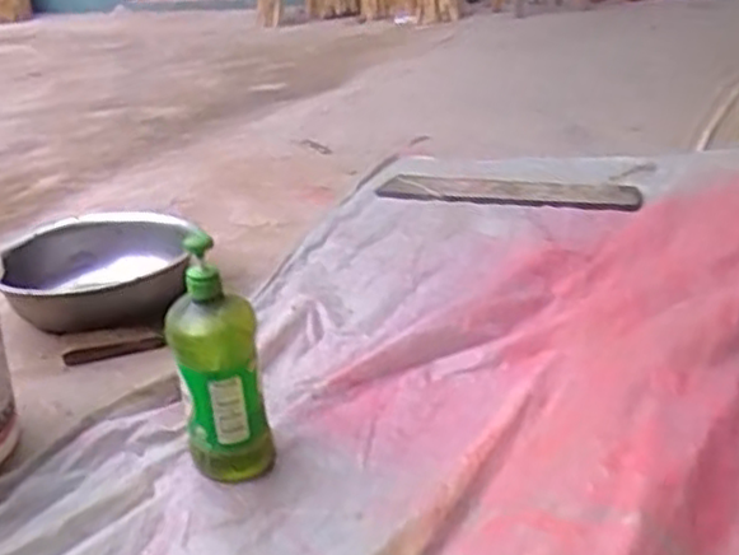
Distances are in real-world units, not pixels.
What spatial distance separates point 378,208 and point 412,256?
290mm

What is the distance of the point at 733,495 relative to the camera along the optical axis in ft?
2.59

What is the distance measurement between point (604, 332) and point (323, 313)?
1.307 ft

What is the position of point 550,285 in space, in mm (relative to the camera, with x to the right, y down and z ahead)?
(274, 13, 1301)

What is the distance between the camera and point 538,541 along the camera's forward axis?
740 mm

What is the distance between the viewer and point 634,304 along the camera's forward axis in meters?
1.15

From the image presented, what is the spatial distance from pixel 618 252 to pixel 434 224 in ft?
1.13

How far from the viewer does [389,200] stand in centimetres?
178.3

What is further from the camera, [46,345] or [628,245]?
[628,245]

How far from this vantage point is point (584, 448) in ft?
2.77

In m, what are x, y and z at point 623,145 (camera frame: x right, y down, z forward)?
(0.690, -0.358, 2.331)

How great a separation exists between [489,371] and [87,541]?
52.7 cm

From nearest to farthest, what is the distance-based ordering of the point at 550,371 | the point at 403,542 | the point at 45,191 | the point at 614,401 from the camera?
the point at 403,542 → the point at 614,401 → the point at 550,371 → the point at 45,191

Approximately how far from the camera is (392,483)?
2.951ft

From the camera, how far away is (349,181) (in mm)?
2026

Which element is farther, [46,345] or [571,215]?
[571,215]

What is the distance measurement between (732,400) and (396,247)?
0.71m

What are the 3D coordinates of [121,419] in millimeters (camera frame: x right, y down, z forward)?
(-299, 171, 1017)

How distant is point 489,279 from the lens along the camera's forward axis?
1.36 m

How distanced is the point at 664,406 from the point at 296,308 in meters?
0.56

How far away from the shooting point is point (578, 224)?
1661mm

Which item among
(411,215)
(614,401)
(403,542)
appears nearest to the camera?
(403,542)

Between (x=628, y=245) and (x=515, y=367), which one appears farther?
(x=628, y=245)
